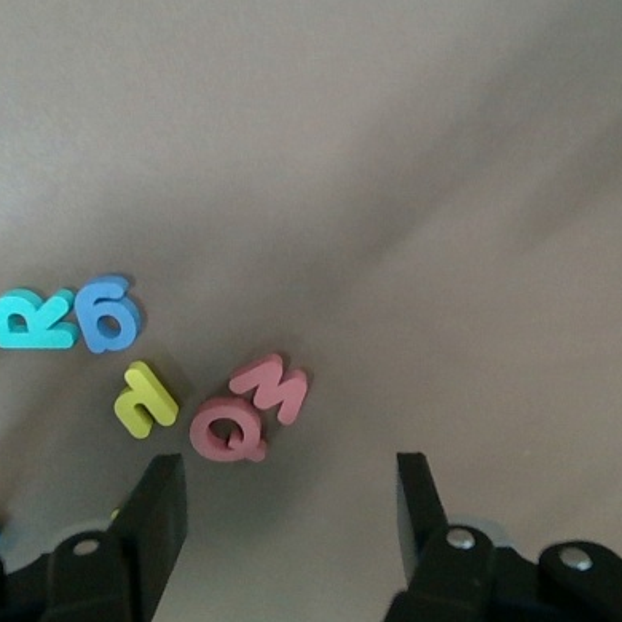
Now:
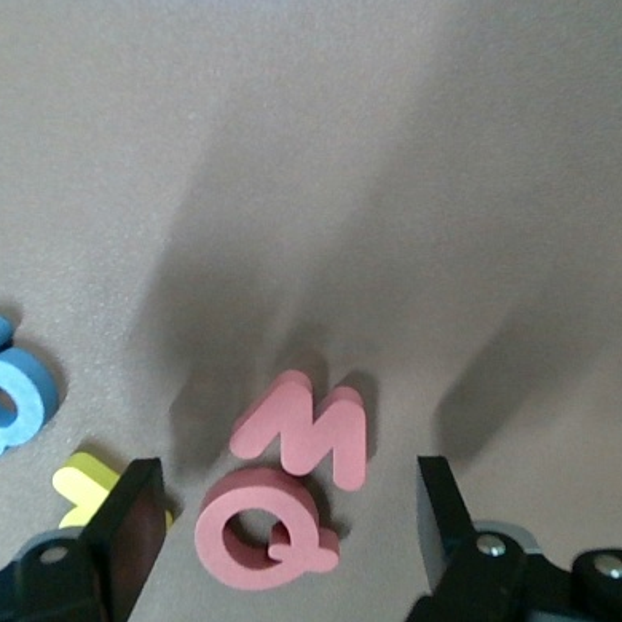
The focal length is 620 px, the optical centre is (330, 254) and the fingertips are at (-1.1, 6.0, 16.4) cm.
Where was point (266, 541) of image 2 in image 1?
[227, 436]
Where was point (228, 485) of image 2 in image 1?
[219, 402]
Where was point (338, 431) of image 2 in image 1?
[289, 393]
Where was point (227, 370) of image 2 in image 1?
[233, 332]
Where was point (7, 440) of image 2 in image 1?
[107, 346]
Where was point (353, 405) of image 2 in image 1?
[302, 382]
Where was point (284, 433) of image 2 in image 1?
[261, 386]
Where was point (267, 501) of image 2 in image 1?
[237, 417]
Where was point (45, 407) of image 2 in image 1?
[136, 335]
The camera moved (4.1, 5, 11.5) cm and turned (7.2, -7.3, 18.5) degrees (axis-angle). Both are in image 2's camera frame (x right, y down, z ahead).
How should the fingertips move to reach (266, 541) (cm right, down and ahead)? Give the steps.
Match in image 1: (227, 436)
Lens distortion: small
With the camera's turn undone = (227, 436) rotated by (-7.2, 7.3, -18.5) degrees = (381, 533)
Disparity in x = 381 - 266 = 115 px
Pixels from centre = 381 - 330 = 51 px
Depth = (focal length × move right - pixels from centre × move ahead) / disparity = (620 × 4.1 - 51 × 11.5) / 115 = (2542 - 586.5) / 115 = 1955.5 / 115 = 17.0 cm
Right of the camera = (x - centre x) × depth / focal length = (266 - 330) × 17.0 / 620 = -1.8 cm
Down from the camera = (y - centre y) × depth / focal length = (541 - 254) × 17.0 / 620 = 7.9 cm
From the fingertips = (right, down, depth) - fingertips = (-1.8, 7.9, 17.0) - (-1.1, 6.0, 16.4) = (-0.7, 1.9, 0.6) cm
Between the fingers? no
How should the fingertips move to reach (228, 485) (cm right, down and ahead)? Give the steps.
Match in image 1: (219, 402)
Lens distortion: small
With the camera's turn undone = (219, 402) rotated by (-7.2, 7.3, -18.5) degrees = (362, 500)
Disparity in x = 362 - 228 = 134 px
Pixels from centre = 362 - 330 = 32 px
Depth = (focal length × move right - pixels from centre × move ahead) / disparity = (620 × 4.1 - 32 × 11.5) / 134 = (2542 - 368) / 134 = 2174 / 134 = 16.2 cm
Right of the camera = (x - centre x) × depth / focal length = (228 - 330) × 16.2 / 620 = -2.7 cm
Down from the camera = (y - centre y) × depth / focal length = (485 - 254) × 16.2 / 620 = 6.0 cm
From the fingertips = (right, down, depth) - fingertips = (-2.7, 6.0, 16.2) - (-1.1, 6.0, 16.4) = (-1.6, 0.0, -0.2) cm
Between the fingers? yes
